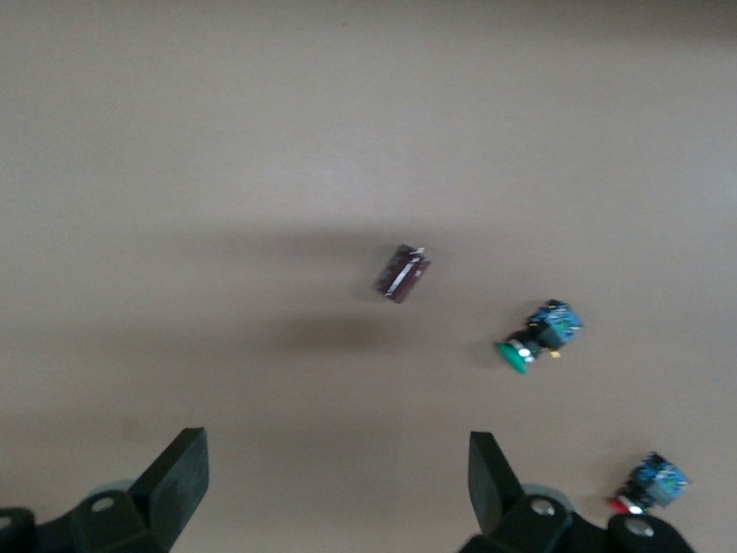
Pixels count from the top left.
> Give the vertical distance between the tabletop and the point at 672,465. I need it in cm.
2.1 cm.
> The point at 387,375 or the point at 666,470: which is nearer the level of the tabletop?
The point at 387,375.
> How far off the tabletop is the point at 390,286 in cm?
2.4 cm.
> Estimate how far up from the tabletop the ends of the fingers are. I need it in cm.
28.6 cm.
